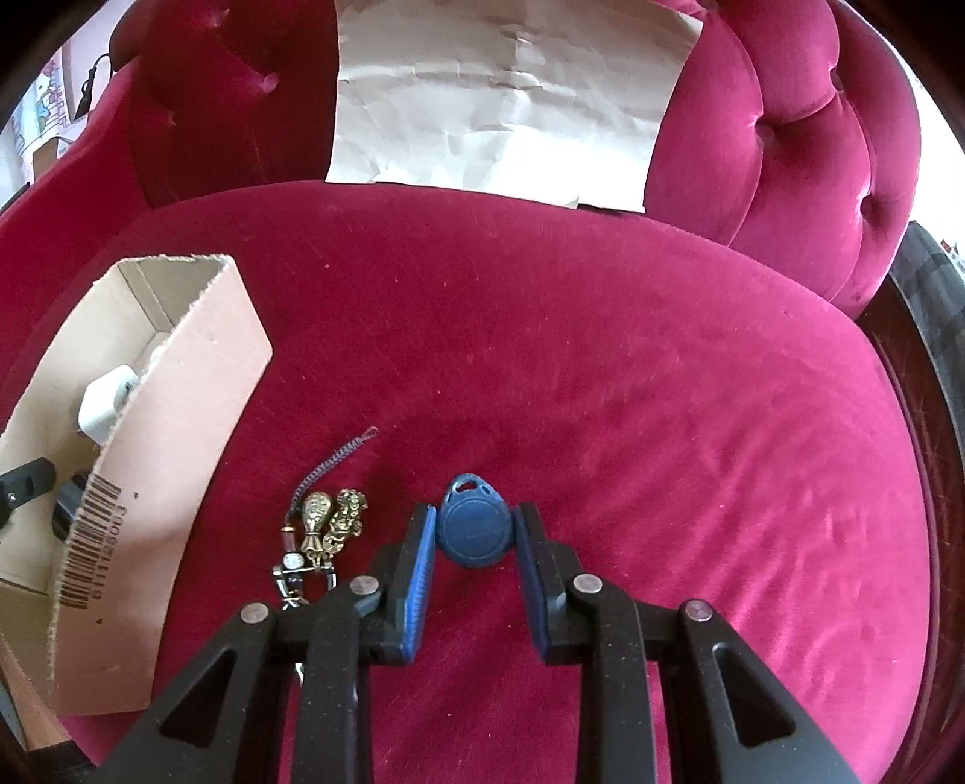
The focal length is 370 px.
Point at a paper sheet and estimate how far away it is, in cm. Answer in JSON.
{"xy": [520, 131], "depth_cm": 25.9}
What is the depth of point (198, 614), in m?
0.11
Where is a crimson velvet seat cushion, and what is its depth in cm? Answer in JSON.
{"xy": [698, 423], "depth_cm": 17.5}
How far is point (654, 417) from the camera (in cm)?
17.5
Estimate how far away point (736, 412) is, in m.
0.18
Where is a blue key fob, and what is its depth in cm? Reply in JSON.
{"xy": [474, 532], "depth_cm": 10.7}
